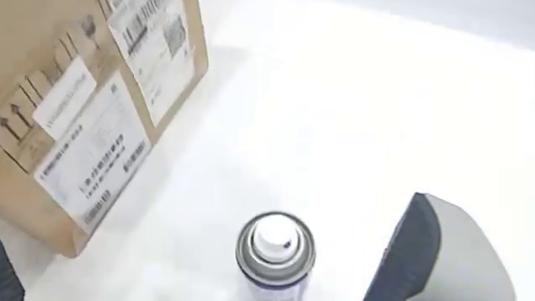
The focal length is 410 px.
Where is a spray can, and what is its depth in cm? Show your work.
Location: (275, 264)
Edge pixels: (238, 266), (313, 266)
Size in the image = 313 - 238 = 75 px
Actual size ≈ 4.0 cm
Distance = focal length × actual size / size in the image = 410 × 4.0 / 75 = 21.9 cm
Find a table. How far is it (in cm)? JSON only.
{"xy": [403, 117], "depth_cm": 35.7}
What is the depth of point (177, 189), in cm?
36.0
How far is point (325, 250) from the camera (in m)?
0.315
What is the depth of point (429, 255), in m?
0.084
